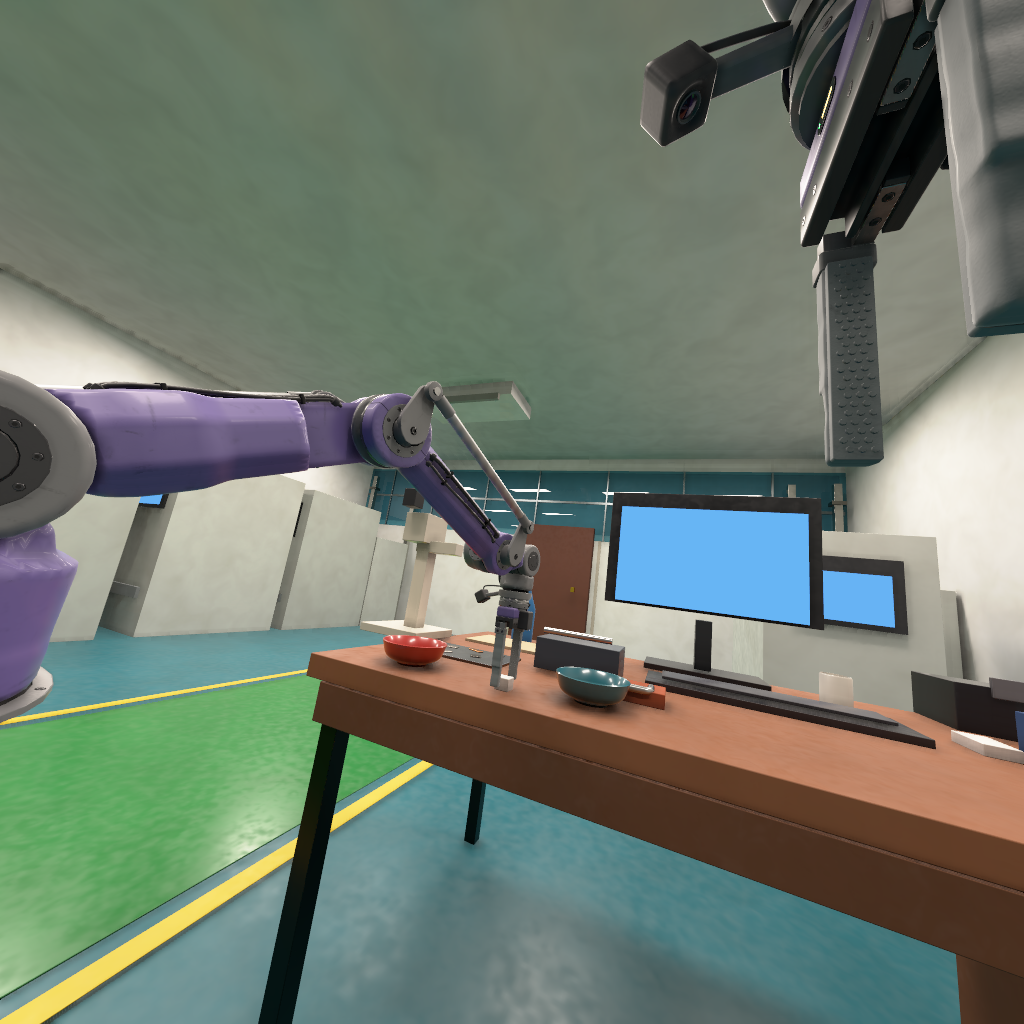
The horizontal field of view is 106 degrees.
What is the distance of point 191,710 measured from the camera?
91.12 inches

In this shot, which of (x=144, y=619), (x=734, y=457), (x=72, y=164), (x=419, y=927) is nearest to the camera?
(x=419, y=927)

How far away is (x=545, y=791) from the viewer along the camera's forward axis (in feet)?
2.041

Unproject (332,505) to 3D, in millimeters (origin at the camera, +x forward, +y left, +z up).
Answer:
(5937, 2780, 101)

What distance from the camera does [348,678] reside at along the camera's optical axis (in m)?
0.817

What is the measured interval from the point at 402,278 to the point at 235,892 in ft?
12.370

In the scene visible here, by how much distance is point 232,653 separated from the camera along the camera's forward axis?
146.96 inches

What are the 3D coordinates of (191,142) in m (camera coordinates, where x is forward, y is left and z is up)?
(2.394, 2.001, 2.307)

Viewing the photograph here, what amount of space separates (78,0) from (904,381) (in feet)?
20.459

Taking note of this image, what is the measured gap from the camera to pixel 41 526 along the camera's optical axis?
0.264 m

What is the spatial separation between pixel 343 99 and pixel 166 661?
415.7 centimetres

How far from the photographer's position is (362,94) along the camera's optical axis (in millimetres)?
2032

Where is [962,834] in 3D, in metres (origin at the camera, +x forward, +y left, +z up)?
(0.452, -0.531, -0.380)

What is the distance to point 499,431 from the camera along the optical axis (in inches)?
244.30

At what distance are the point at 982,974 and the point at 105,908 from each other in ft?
7.256

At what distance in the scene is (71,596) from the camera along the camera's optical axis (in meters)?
3.393

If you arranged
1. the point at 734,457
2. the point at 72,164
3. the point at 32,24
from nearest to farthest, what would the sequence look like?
the point at 32,24 → the point at 72,164 → the point at 734,457

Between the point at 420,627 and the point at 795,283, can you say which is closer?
the point at 420,627

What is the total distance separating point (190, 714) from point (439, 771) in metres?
1.544

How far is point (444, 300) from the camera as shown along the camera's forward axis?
345.3cm

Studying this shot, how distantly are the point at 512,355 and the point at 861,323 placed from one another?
4.273 meters

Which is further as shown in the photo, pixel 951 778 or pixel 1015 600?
pixel 1015 600

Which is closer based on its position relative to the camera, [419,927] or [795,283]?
[419,927]
